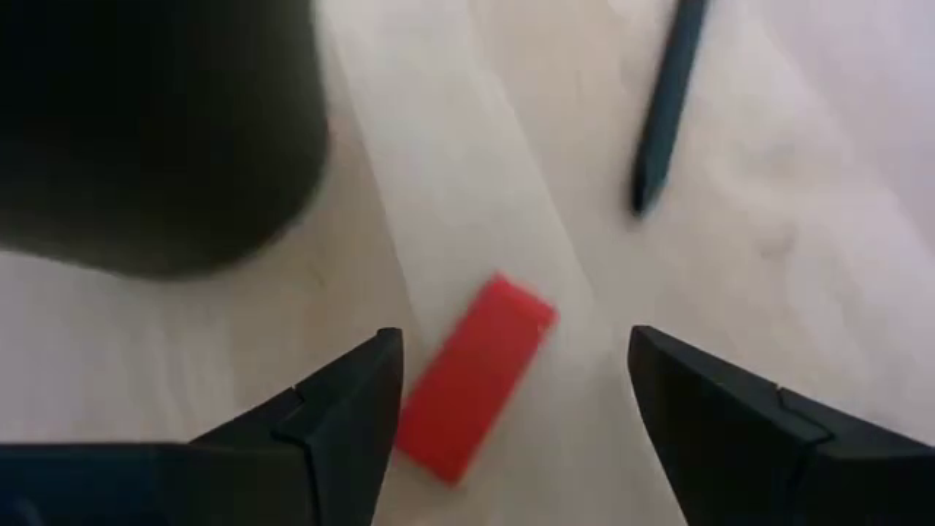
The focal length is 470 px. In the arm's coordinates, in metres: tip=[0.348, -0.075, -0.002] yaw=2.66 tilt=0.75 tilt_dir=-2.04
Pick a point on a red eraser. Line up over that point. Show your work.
Red eraser: pixel (475, 376)
Where the gripper would land: (513, 351)
Offset right in the image ≈ -0.009 m
Offset up in the image ≈ -0.006 m
Image right, in the arm's axes = (cos(yaw), sin(yaw)) = (cos(2.66), sin(2.66)) = (-0.886, 0.463)
Image up, in the arm's axes = (-sin(yaw), cos(yaw)) = (-0.463, -0.886)
Move = offset right × image right + offset up × image up = -0.009 × (-0.886, 0.463) + (-0.006) × (-0.463, -0.886) = (0.011, 0.001) m
New position = tip + move = (0.348, -0.075) + (0.011, 0.001) = (0.359, -0.074) m
Distance to move = √(0.011² + 0.001²) = 0.011 m
Already lined up (within 0.02 m)? 0.011 < 0.02, so yes
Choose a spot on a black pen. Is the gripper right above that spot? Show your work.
Black pen: pixel (665, 108)
Where the gripper would land: (513, 351)
Offset right in the image ≈ 0.047 m
Offset up in the image ≈ 0.071 m
Image right, in the arm's axes = (cos(yaw), sin(yaw)) = (cos(2.66), sin(2.66)) = (-0.886, 0.463)
Image up, in the arm's axes = (-sin(yaw), cos(yaw)) = (-0.463, -0.886)
Move = offset right × image right + offset up × image up = 0.047 × (-0.886, 0.463) + 0.071 × (-0.463, -0.886) = (-0.075, -0.041) m
New position = tip + move = (0.348, -0.075) + (-0.075, -0.041) = (0.273, -0.116) m
Distance to move = √((-0.075)² + (-0.041)²) = 0.085 m
Lined up (within 0.02 m)? 0.085 ≥ 0.02, so no
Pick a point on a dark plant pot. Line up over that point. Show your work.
Dark plant pot: pixel (146, 132)
Where the gripper would land: (513, 351)
Offset right in the image ≈ -0.061 m
Offset up in the image ≈ 0.024 m
Image right, in the arm's axes = (cos(yaw), sin(yaw)) = (cos(2.66), sin(2.66)) = (-0.886, 0.463)
Image up, in the arm's axes = (-sin(yaw), cos(yaw)) = (-0.463, -0.886)
Move = offset right × image right + offset up × image up = -0.061 × (-0.886, 0.463) + 0.024 × (-0.463, -0.886) = (0.043, -0.050) m
New position = tip + move = (0.348, -0.075) + (0.043, -0.050) = (0.391, -0.125) m
Distance to move = √(0.043² + (-0.050)²) = 0.066 m
Already lined up (within 0.02 m)? 0.066 ≥ 0.02, so no
